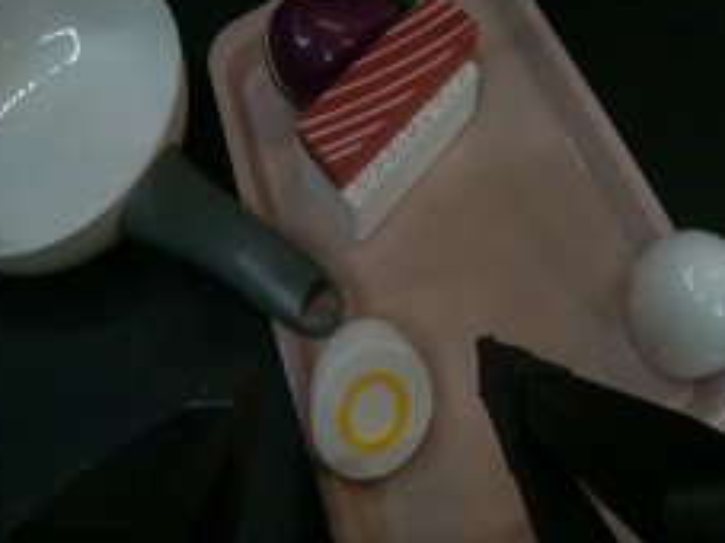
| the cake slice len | 0.075 m. |
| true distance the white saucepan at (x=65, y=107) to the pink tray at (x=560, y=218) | 0.219 m. |
